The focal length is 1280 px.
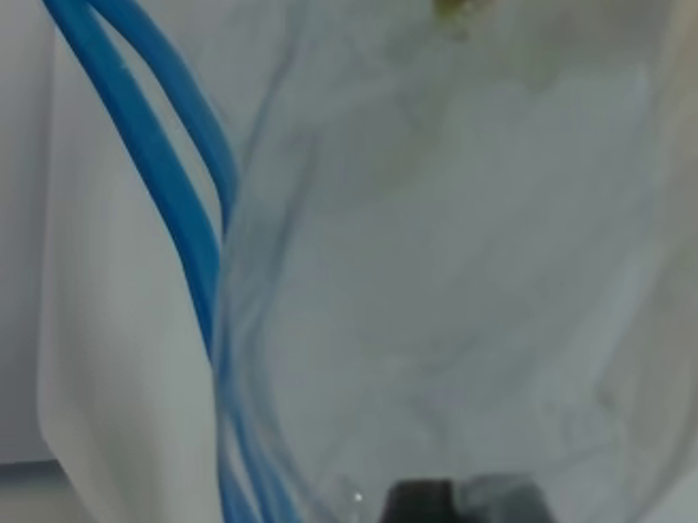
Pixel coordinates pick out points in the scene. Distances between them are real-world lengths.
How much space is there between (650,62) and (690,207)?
0.138ft

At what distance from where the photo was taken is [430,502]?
11.0 cm

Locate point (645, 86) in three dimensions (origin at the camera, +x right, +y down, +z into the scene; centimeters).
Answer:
(7.7, -4.6, 32.8)

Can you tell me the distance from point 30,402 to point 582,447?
26.89 inches

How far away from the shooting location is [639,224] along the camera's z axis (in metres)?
0.33

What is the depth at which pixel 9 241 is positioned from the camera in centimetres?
89.2

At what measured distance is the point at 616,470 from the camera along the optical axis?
32.8 cm

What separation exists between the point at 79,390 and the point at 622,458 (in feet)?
1.62

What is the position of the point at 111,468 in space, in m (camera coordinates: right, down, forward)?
(-0.128, 0.112, 0.705)

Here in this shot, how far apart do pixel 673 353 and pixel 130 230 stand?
42.2cm

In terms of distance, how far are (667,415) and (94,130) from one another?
50.2cm

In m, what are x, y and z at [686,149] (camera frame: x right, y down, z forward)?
(0.084, -0.028, 0.314)

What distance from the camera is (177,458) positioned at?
0.62 m

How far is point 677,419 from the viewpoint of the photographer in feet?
1.02

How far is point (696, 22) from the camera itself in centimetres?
31.3

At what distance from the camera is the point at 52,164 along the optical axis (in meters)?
0.83

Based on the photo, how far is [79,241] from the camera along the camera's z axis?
0.77 m
